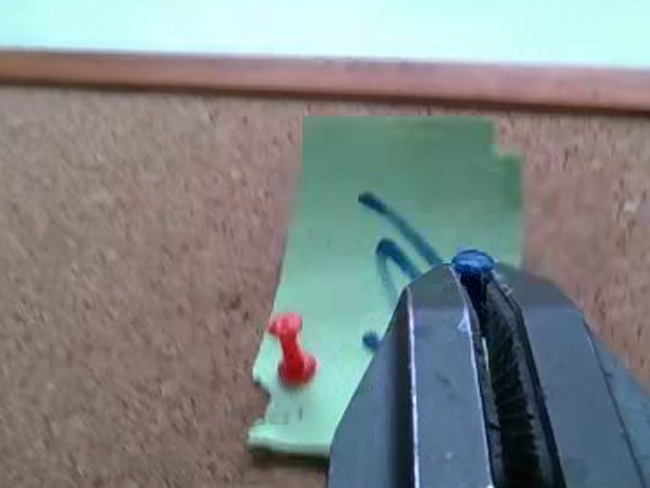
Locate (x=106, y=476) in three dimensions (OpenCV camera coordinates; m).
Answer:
(-0.039, 0.042, 0.126)

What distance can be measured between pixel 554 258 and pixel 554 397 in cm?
8.1

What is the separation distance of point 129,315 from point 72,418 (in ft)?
0.084

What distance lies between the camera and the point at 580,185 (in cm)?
15.4

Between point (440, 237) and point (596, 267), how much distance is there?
0.110 feet

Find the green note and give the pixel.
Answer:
[397, 272]

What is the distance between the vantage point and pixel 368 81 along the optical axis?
0.197 meters

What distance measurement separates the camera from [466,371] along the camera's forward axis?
7.0 cm

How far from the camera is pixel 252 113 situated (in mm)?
198

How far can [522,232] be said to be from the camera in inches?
5.80

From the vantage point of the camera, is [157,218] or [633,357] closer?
[633,357]

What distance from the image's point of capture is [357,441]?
67 millimetres

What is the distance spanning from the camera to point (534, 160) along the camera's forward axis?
0.534 feet

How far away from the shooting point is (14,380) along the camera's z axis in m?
0.145

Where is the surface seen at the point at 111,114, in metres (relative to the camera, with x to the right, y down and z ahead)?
(-0.063, -0.038, 0.212)

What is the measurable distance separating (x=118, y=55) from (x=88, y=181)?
63mm

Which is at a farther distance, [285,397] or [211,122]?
[211,122]
